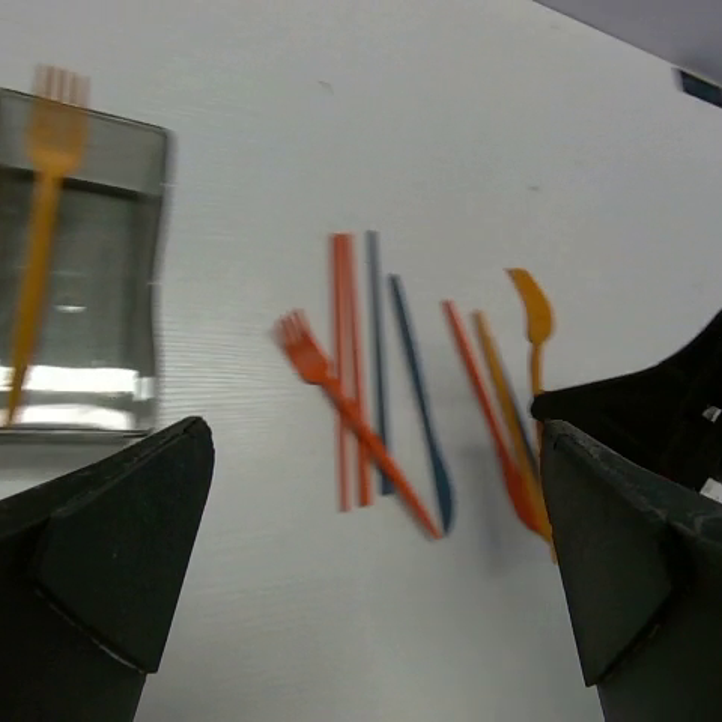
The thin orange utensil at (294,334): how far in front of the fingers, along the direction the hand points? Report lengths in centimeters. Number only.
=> 17.7
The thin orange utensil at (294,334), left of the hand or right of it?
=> left
